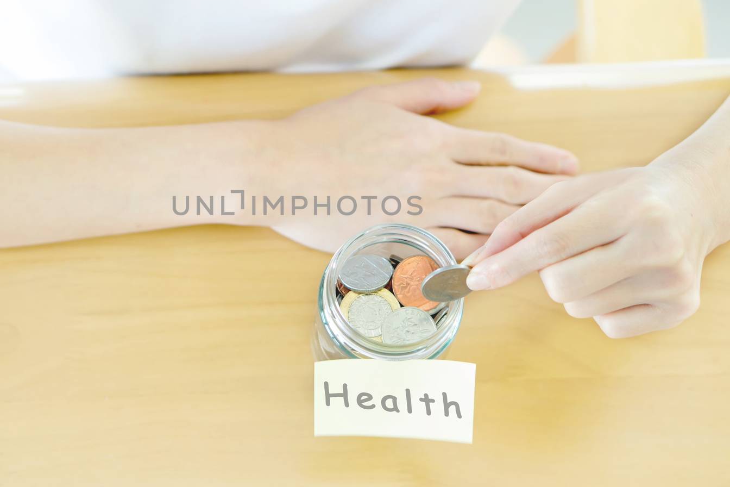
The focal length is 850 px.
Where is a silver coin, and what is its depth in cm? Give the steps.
Location: (407, 326)
Endpoints: (380, 330), (434, 322)
Span in pixels = √((434 - 380)² + (330 - 322)²) = 55 px
Physical span ≈ 2.5 cm
Distance from the camera = focal length · physical span / span in pixels = 850 · 2.5 / 55 = 38.6 cm
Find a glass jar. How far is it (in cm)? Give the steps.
Location: (346, 335)
Endpoints: (330, 359), (433, 236)
Span in pixels = √((433 - 330)² + (359 - 236)²) = 160 px
Physical span ≈ 7.3 cm
Distance from the camera = focal length · physical span / span in pixels = 850 · 7.3 / 160 = 38.8 cm
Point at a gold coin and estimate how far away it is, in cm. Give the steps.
Location: (357, 294)
Endpoints: (341, 303), (395, 297)
Span in pixels = √((395 - 341)² + (303 - 297)²) = 54 px
Physical span ≈ 2.5 cm
Distance from the camera = focal length · physical span / span in pixels = 850 · 2.5 / 54 = 39.4 cm
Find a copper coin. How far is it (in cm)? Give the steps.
Location: (413, 282)
Endpoints: (413, 307), (414, 256)
Span in pixels = √((414 - 413)² + (307 - 256)²) = 51 px
Physical span ≈ 2.4 cm
Distance from the camera = focal length · physical span / span in pixels = 850 · 2.4 / 51 = 40.0 cm
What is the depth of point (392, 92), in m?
0.463
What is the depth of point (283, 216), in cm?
43.5
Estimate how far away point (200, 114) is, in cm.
45.9
